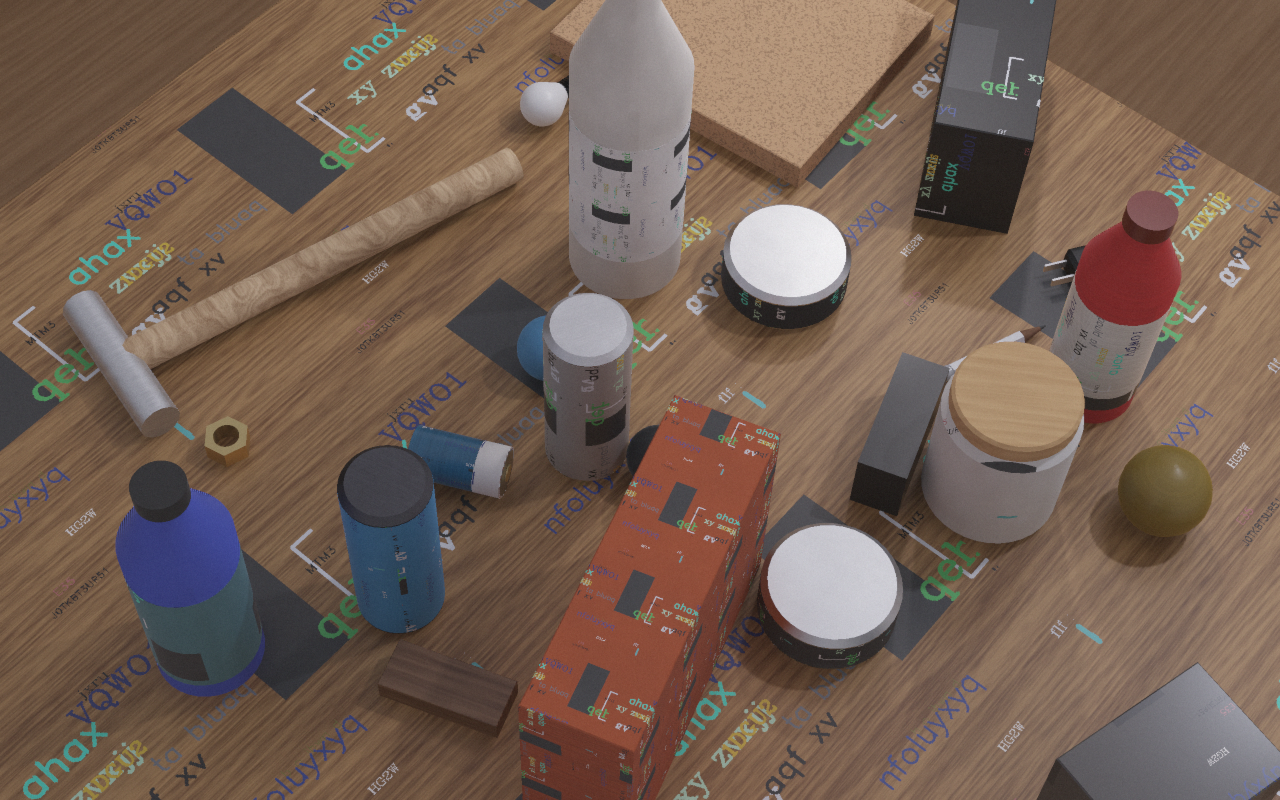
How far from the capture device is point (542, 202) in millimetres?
1403

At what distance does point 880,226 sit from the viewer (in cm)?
139.9

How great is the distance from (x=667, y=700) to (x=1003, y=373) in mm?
299

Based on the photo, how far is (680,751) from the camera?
1177 millimetres

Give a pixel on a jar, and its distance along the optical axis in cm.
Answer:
[1003, 442], 117.4 cm

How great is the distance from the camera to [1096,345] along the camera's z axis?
4.092 ft

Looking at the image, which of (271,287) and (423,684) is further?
(271,287)

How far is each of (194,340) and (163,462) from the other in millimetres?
264

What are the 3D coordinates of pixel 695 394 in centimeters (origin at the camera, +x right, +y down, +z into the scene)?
(3.6, -0.4, 131.7)

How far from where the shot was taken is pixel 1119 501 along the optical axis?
4.122ft

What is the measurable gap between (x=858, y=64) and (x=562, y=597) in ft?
1.541

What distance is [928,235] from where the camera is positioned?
1.396 m

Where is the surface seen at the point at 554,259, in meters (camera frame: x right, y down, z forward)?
(-0.058, -0.095, 1.375)

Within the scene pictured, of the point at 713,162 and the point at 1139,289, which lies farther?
the point at 713,162

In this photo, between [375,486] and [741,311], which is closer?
[375,486]

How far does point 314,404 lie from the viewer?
4.279 ft

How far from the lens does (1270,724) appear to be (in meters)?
1.197

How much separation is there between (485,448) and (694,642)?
23.0 centimetres
